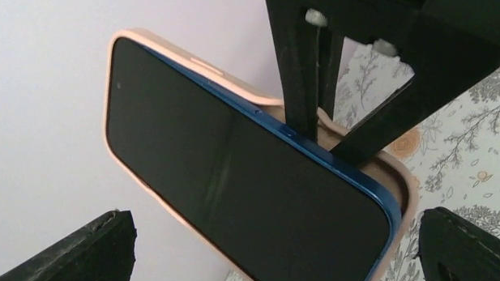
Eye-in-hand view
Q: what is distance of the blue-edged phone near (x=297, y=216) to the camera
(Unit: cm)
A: 12.5
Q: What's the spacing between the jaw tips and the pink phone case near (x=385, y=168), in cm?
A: 4.4
